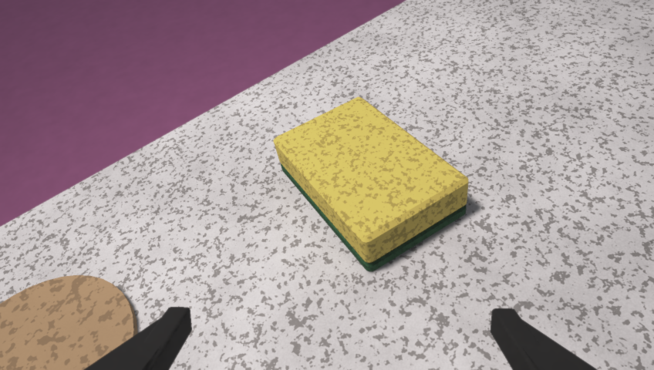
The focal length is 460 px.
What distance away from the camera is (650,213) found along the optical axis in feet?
0.66

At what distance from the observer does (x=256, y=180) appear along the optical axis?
256 mm

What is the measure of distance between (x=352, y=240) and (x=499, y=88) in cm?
15.1

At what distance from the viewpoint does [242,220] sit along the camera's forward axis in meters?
0.24

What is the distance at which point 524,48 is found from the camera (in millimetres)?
307

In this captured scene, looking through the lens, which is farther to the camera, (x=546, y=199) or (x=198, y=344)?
(x=546, y=199)

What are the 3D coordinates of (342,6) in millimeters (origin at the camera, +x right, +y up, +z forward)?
(86, 973, 2486)

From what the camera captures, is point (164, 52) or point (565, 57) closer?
point (565, 57)

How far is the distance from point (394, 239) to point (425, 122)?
0.10m

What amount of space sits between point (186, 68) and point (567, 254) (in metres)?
2.31

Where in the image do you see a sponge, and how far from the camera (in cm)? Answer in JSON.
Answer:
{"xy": [372, 181], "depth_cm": 20.7}

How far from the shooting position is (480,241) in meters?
0.20

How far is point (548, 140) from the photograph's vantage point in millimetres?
242

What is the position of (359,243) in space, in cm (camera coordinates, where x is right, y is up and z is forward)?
(1.4, -2.5, 19.1)

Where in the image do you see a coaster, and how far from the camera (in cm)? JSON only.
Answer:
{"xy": [64, 324], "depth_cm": 20.3}

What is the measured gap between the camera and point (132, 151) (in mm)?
1843

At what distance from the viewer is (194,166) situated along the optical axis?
27.4cm

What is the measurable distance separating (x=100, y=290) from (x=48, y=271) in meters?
0.04

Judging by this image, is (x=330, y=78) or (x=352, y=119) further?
(x=330, y=78)
